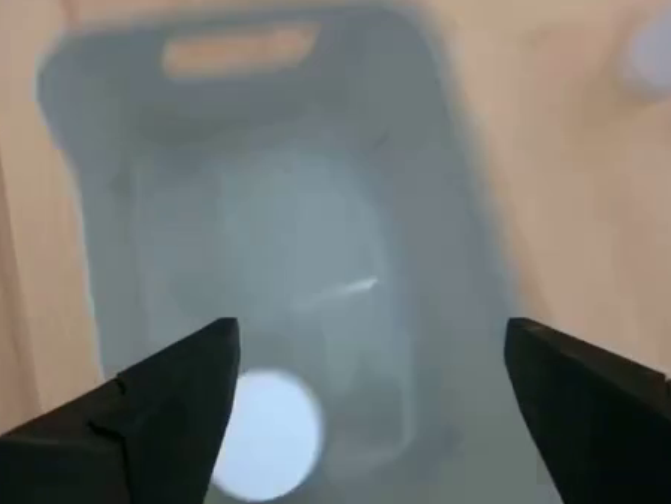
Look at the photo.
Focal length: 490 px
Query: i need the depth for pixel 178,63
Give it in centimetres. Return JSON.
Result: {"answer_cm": 24.5}
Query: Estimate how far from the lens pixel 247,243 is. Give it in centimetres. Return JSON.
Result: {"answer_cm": 23.0}
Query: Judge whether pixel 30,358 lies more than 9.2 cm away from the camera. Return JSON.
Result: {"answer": true}
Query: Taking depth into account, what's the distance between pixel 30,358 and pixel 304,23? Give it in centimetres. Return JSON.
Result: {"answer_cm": 18.2}
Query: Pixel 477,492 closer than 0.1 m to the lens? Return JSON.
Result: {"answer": false}
